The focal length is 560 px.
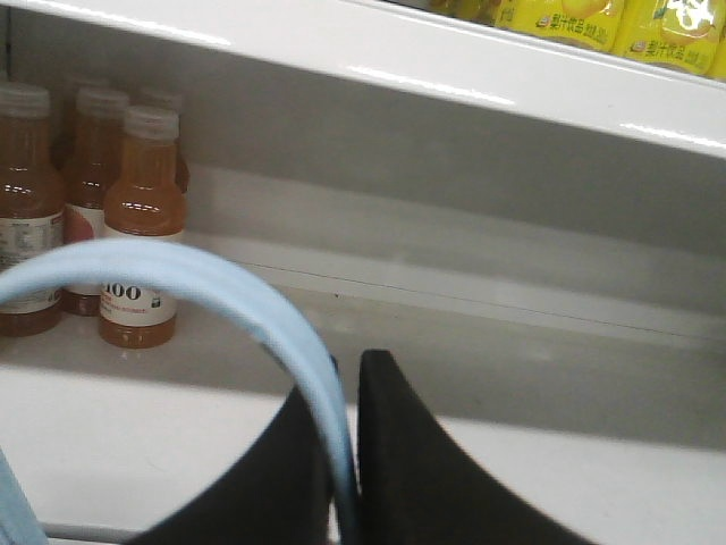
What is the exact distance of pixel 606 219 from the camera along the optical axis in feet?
2.045

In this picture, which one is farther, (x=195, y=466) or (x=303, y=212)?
(x=303, y=212)

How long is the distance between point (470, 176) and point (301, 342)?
530mm

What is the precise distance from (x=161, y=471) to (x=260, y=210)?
30.5 cm

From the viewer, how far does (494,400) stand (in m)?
0.528

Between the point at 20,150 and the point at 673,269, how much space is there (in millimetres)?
666

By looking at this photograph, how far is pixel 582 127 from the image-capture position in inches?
9.08

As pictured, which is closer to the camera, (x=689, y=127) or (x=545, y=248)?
(x=689, y=127)

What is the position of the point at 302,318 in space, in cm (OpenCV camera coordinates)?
(-1.0, 1.3, 10.7)

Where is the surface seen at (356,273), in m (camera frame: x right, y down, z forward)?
(0.004, 0.029, 0.643)

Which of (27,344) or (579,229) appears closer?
(27,344)

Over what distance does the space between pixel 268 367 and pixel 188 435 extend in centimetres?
10.2

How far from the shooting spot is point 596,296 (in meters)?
0.662

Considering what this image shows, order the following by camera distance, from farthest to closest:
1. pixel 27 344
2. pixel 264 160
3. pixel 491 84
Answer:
1. pixel 264 160
2. pixel 27 344
3. pixel 491 84

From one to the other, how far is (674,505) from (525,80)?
40.5cm

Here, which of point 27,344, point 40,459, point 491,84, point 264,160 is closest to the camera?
point 491,84

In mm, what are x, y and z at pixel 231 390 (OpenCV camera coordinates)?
(-98, 115, 456)

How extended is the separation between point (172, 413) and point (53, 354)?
0.115 m

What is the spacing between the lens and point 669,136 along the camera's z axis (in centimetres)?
23.6

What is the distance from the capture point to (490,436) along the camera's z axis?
0.480 m

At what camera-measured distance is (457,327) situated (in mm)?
635

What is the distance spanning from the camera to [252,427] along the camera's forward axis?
42.5cm

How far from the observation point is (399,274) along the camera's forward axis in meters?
0.643
